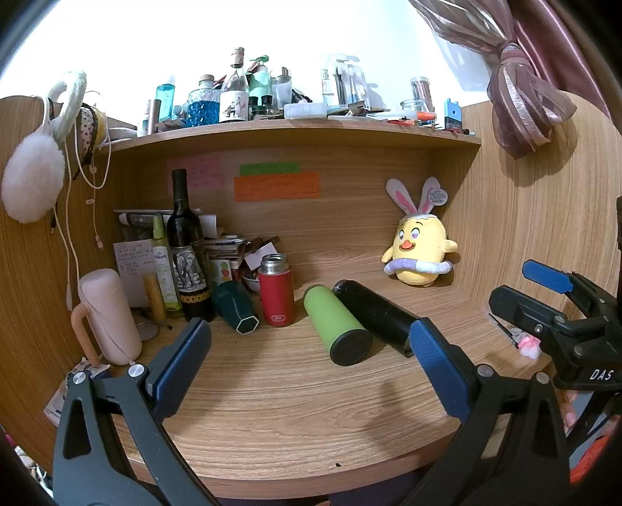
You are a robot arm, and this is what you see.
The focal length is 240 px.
Split the photo with one vertical cut so the green cup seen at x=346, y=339 and the wine bottle seen at x=184, y=232 land in different parts: is the wine bottle seen at x=184, y=232 in the right or left part? left
To line the wine bottle seen at x=184, y=232 up vertically with the green cup in the picture, must the wine bottle seen at x=184, y=232 slide to the left? no
